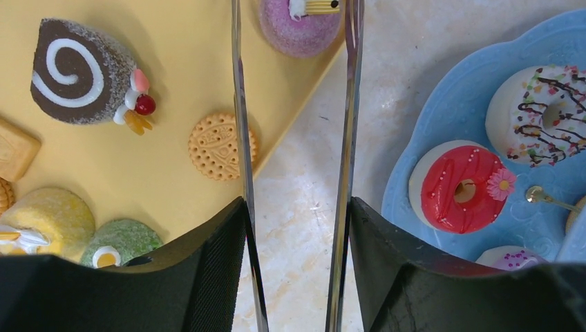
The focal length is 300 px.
Operator: If the robot must leave behind whichever item appears nearer the top of the photo, which of the chocolate-swirl cupcake or the orange biscuit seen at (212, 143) does it take?
Robot: the orange biscuit
Operator: Does nudging the orange biscuit on its right side, as the camera sees it, move it closer or farther, relative to the white donut seen at (535, 115)?
Robot: farther
Operator: To drag a selection box from the center of the chocolate-swirl cupcake to the center of the pink donut seen at (302, 37) in top-origin pixel coordinates, would the y displacement be positive or negative?
Robot: negative
Operator: In the camera's view, which direction should the gripper travel to reach the chocolate-swirl cupcake, right or left?
Robot: left
Operator: Does the white donut seen at (535, 115) come after or before the image centre in a left-to-right scan?
Robot: after
Operator: Would the left-right distance between the chocolate-swirl cupcake and the pink donut seen at (302, 37) start shrinking if the chocolate-swirl cupcake rolled toward the left of the picture?
Robot: no
